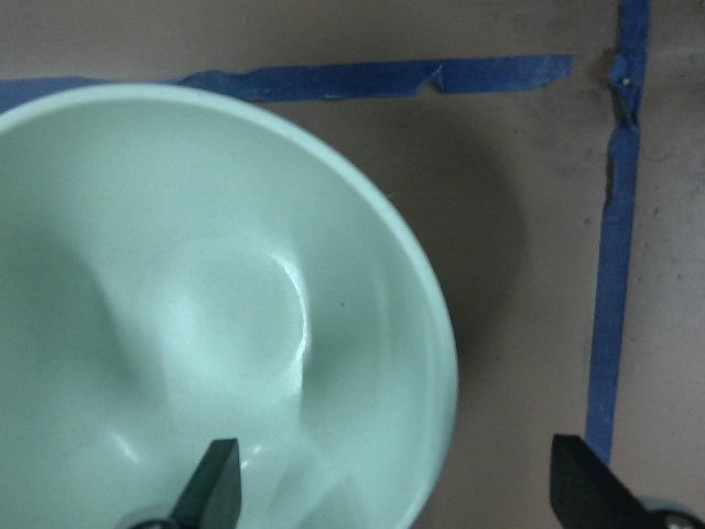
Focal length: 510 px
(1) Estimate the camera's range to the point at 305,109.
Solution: approximately 15.4 cm
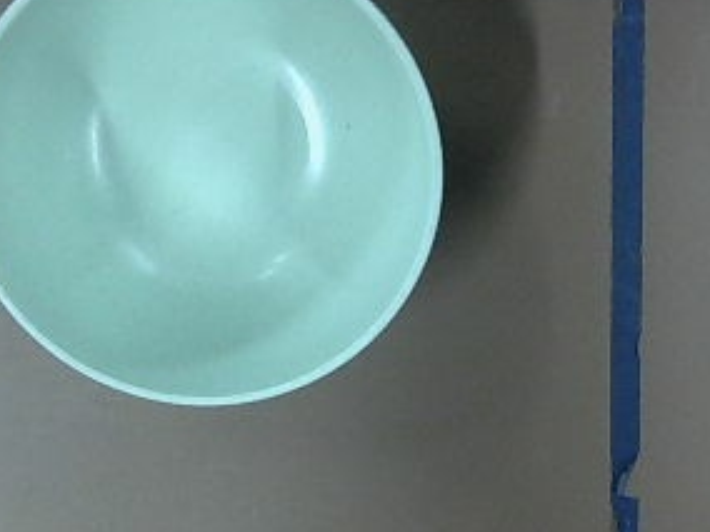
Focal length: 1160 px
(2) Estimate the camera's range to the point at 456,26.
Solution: approximately 35.9 cm
